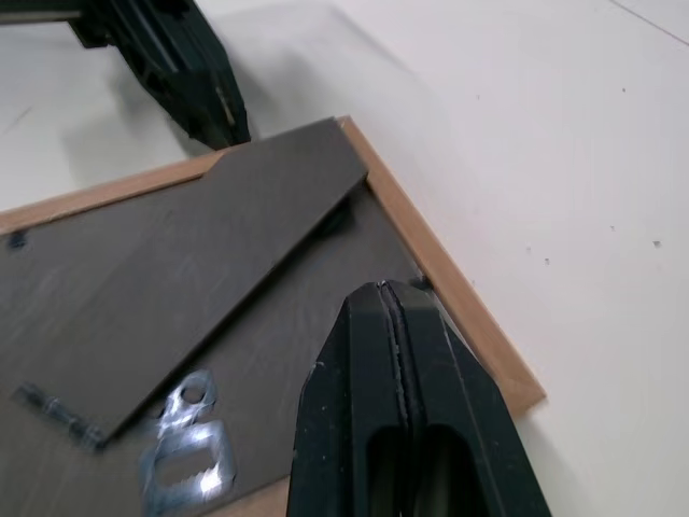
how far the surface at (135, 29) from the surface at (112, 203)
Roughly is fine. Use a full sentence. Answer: The surface at (112, 203) lies at a distance from the surface at (135, 29) of about 0.06 meters.
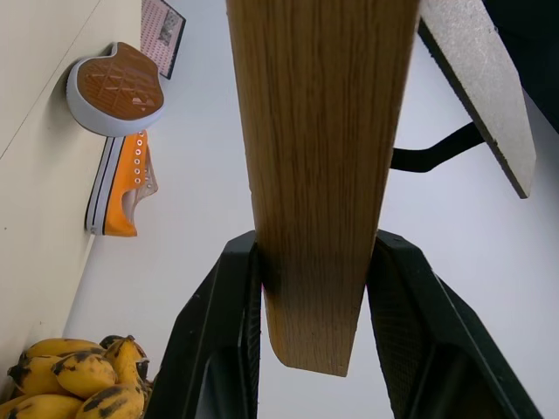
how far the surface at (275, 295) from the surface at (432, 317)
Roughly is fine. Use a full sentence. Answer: The surface at (432, 317) lies at a distance from the surface at (275, 295) of about 0.04 meters.
